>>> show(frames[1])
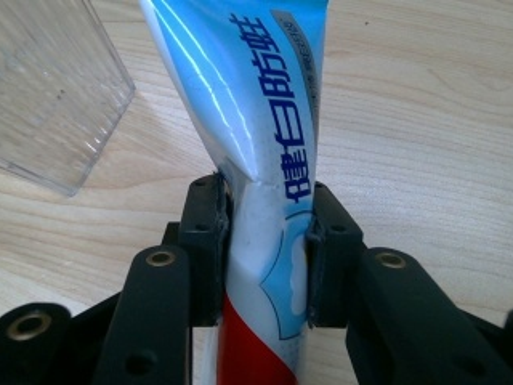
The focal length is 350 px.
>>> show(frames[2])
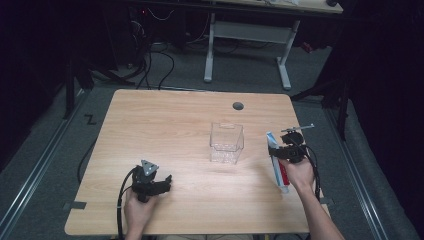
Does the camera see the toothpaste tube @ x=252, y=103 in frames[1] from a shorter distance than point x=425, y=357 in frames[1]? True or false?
false

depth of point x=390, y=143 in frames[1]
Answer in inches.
7.4

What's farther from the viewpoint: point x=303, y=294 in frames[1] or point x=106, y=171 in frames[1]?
point x=106, y=171 in frames[1]

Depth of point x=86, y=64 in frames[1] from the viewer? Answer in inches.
6.2

